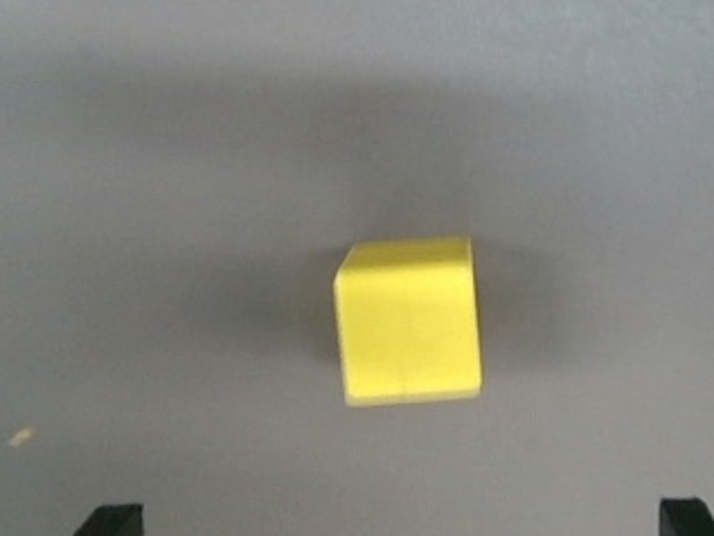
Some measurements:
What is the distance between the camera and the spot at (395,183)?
350 mm

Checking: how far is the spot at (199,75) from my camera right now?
350 mm

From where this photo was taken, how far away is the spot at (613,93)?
329 mm

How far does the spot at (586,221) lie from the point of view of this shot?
343 mm

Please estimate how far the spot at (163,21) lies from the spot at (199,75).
25 mm

